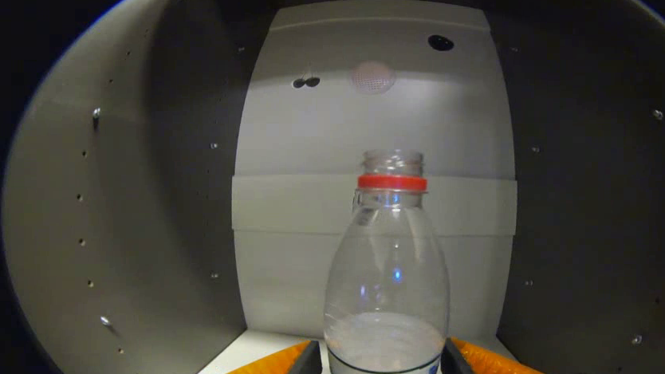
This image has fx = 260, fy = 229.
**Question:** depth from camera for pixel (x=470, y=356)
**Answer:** 9.1 cm or so.

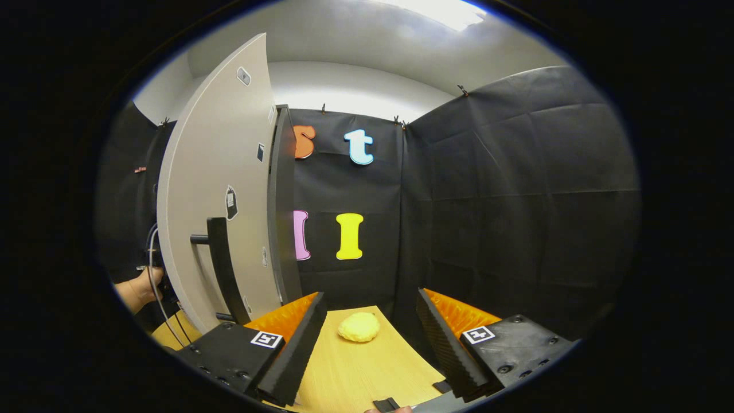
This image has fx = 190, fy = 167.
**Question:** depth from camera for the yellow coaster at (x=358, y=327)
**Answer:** 14.5 cm or so.

